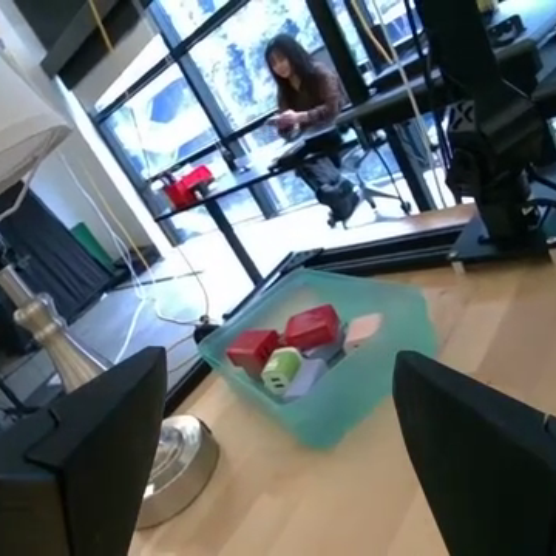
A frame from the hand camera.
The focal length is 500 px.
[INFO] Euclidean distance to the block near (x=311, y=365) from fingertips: 415 mm
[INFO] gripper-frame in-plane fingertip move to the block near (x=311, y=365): right 70 mm; down 199 mm
